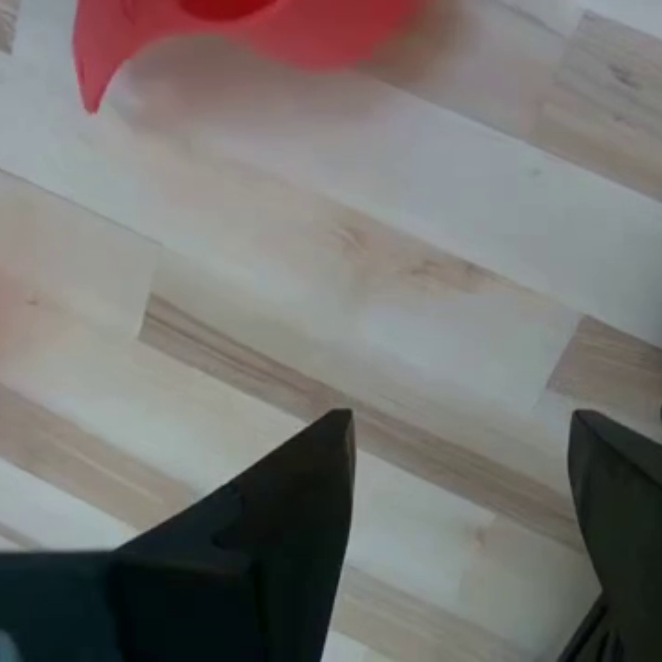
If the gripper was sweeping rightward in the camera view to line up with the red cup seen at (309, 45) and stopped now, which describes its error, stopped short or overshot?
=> overshot
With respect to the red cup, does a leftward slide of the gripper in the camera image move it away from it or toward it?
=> toward it
